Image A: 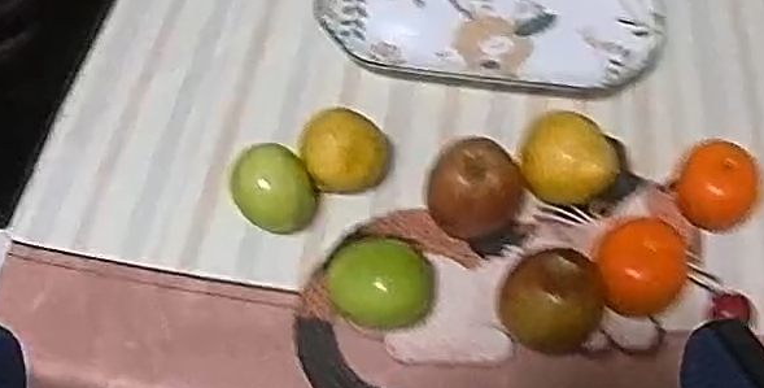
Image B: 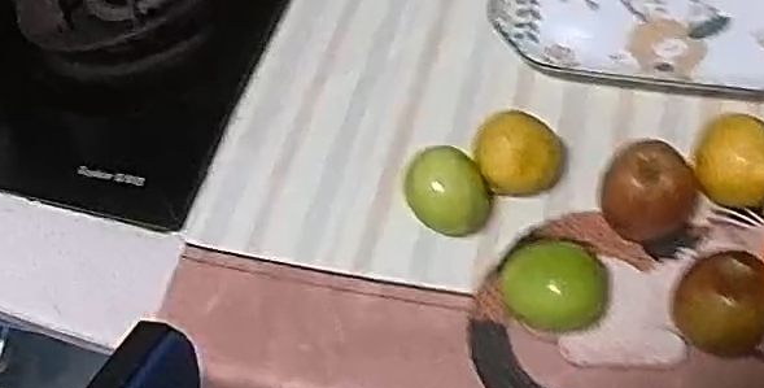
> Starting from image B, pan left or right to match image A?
right
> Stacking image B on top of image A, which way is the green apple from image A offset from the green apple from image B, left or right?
left
